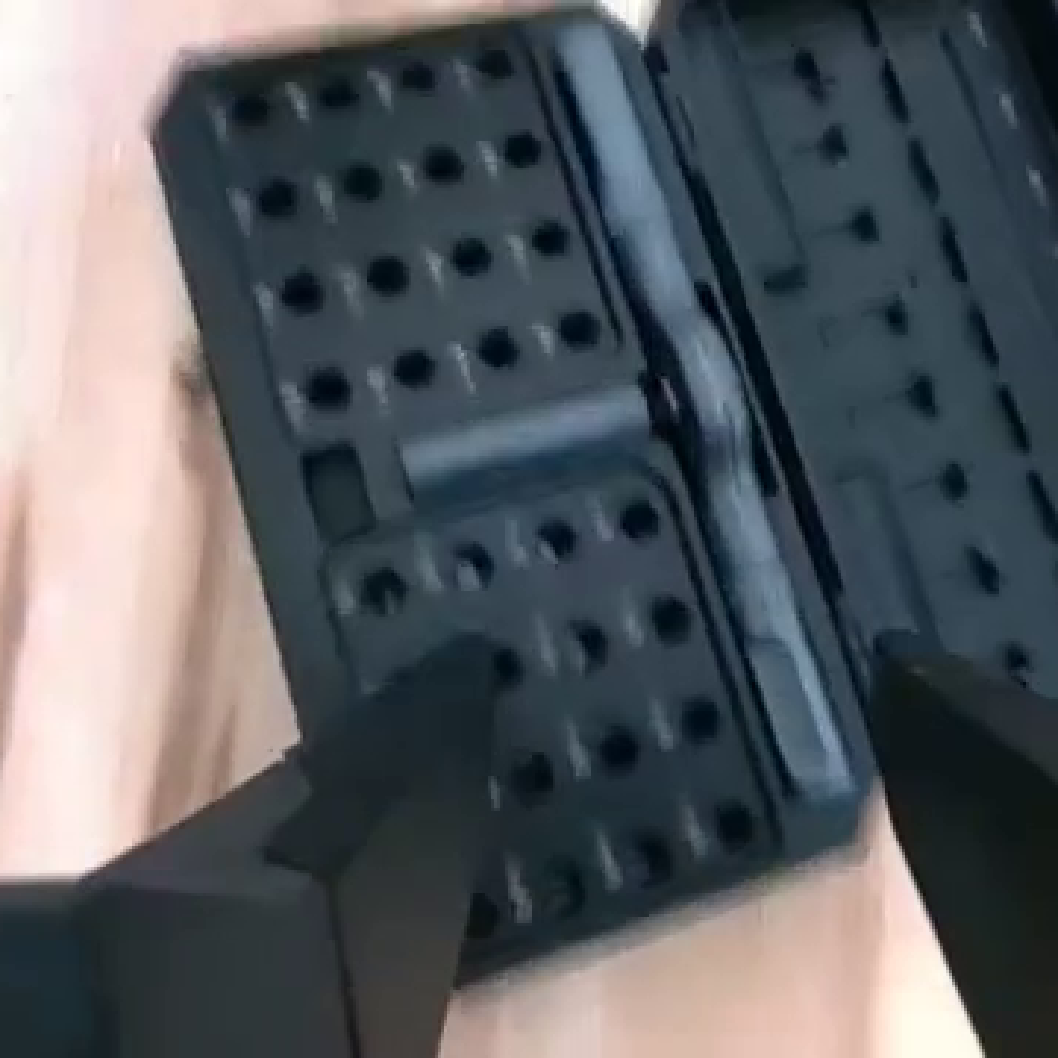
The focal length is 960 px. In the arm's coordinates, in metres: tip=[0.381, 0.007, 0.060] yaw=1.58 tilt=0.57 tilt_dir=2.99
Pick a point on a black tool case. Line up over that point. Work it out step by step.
Black tool case: pixel (521, 251)
Going straight down, the gripper lands at: (639, 706)
Error right in the picture ≈ -0.020 m
Error up in the picture ≈ 0.076 m
Picture right, in the arm's axes = (cos(yaw), sin(yaw)) = (cos(1.58), sin(1.58)) = (-0.009, 1.000)
Picture up, in the arm's axes = (-sin(yaw), cos(yaw)) = (-1.000, -0.009)
Move = error right * picture right + error up * picture up = -0.020 * (-0.009, 1.000) + 0.076 * (-1.000, -0.009) = (-0.076, -0.021) m
Target = tip + move = (0.381, 0.007) + (-0.076, -0.021) = (0.305, -0.014) m
Distance to move = sqrt((-0.076)^2 + (-0.021)^2) = 0.079 m
Lined up to begin with (within 0.02 m)? 0.079 >= 0.02, so no
